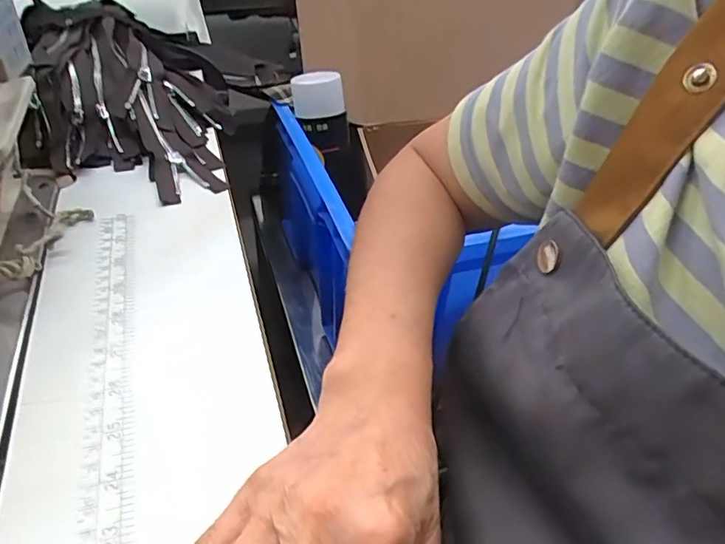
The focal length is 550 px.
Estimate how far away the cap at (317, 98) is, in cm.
66.9
